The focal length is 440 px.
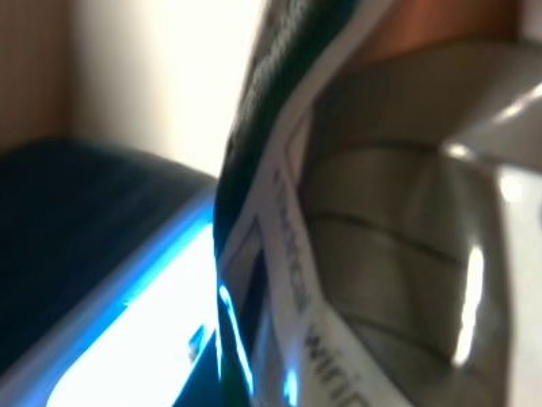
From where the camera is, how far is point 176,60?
201 millimetres

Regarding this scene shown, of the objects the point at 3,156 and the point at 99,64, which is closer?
the point at 3,156

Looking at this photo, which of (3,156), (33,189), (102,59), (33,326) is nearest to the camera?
(33,326)

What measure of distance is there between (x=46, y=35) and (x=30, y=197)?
76 millimetres

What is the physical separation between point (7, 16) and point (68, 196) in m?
0.068

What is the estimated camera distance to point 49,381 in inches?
3.84

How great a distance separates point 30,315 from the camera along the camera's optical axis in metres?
0.100

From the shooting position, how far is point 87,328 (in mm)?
104

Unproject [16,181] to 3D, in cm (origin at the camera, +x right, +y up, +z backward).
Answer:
(-8.2, 0.7, -13.8)

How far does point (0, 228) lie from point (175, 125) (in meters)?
0.108

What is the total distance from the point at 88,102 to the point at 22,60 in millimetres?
48

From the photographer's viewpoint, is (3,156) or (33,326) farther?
(3,156)

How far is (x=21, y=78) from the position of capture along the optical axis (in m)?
0.161

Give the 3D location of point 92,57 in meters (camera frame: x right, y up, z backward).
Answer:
(-0.082, 0.067, -0.196)

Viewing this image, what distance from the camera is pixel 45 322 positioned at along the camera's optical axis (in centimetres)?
9.9

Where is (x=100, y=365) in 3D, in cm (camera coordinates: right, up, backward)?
(-4.4, -4.2, -11.4)

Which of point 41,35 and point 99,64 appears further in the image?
point 99,64

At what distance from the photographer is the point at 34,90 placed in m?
0.171

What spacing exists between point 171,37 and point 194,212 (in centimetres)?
10.2

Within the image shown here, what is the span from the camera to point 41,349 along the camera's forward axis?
9.6 centimetres

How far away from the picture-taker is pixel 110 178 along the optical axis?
0.141m

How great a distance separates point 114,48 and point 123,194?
0.094m

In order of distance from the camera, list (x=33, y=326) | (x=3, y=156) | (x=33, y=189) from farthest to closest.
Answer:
1. (x=3, y=156)
2. (x=33, y=189)
3. (x=33, y=326)
